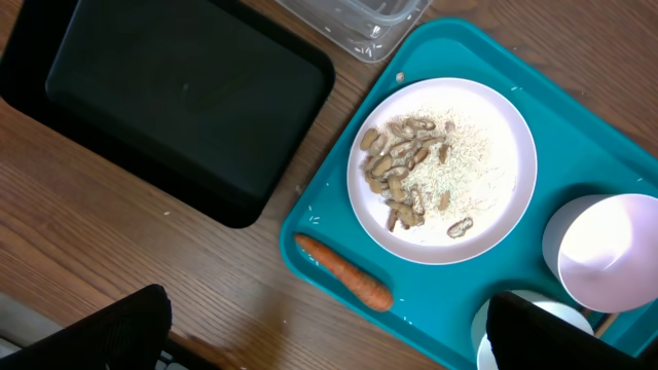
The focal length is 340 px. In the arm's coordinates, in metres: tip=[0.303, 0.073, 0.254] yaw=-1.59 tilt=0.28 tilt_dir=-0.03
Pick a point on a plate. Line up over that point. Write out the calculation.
Plate: at (442, 170)
Going straight down, the gripper lands at: (328, 176)
Offset right in the image ~ 0.113 m
Offset up in the image ~ 0.009 m
Image right, in the arm's axes = (cos(yaw), sin(yaw)) = (cos(-1.59), sin(-1.59)) = (-0.019, -1.000)
Image up, in the arm's axes = (-sin(yaw), cos(yaw)) = (1.000, -0.019)
Move = offset right * image right + offset up * image up = 0.113 * (-0.019, -1.000) + 0.009 * (1.000, -0.019) = (0.007, -0.113) m
New position = tip + move = (0.303, 0.073) + (0.007, -0.113) = (0.310, -0.040) m
Length of the move = sqrt(0.007**2 + (-0.113)**2) = 0.113 m
Lined up before the move (within 0.02 m)? 0.113 >= 0.02, so no
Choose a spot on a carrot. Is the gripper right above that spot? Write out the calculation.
Carrot: at (344, 271)
Going straight down, the gripper lands at: (328, 176)
Offset right in the image ~ 0.018 m
Offset up in the image ~ -0.099 m
Image right, in the arm's axes = (cos(yaw), sin(yaw)) = (cos(-1.59), sin(-1.59)) = (-0.019, -1.000)
Image up, in the arm's axes = (-sin(yaw), cos(yaw)) = (1.000, -0.019)
Move = offset right * image right + offset up * image up = 0.018 * (-0.019, -1.000) + (-0.099) * (1.000, -0.019) = (-0.099, -0.016) m
New position = tip + move = (0.303, 0.073) + (-0.099, -0.016) = (0.204, 0.057) m
Length of the move = sqrt((-0.099)**2 + (-0.016)**2) = 0.100 m
Lined up (within 0.02 m)? 0.100 >= 0.02, so no
